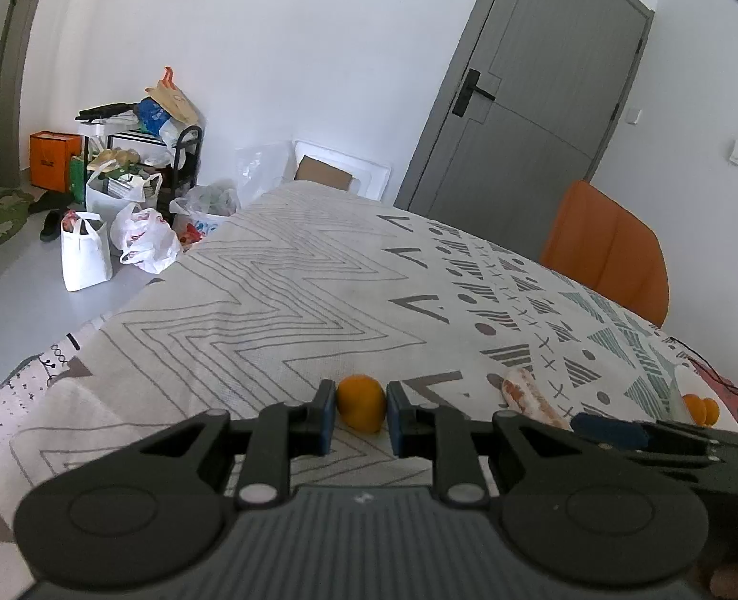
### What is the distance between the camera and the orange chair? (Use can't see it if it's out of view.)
0.73 m

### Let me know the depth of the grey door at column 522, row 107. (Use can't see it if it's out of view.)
1.35 m

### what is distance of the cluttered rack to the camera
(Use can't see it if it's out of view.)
1.46 m

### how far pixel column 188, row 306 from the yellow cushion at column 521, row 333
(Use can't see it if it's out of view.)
can't see it

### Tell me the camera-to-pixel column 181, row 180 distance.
1.44 m

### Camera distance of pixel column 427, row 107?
1.40 m

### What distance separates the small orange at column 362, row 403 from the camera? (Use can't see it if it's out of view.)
0.14 m

